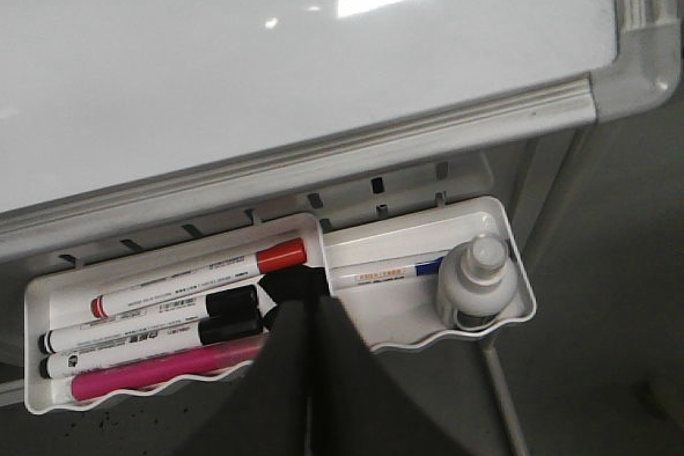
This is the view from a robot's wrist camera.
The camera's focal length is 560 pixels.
Compute the lateral displacement of the white marker tray seen at [477, 219] from the center of the fingertips.
1. right: 11cm 2. left: 11cm
1

What forward advance puts the fingertips level with the white marker tray seen at [477, 219]?
1. 25cm 2. 50cm
1

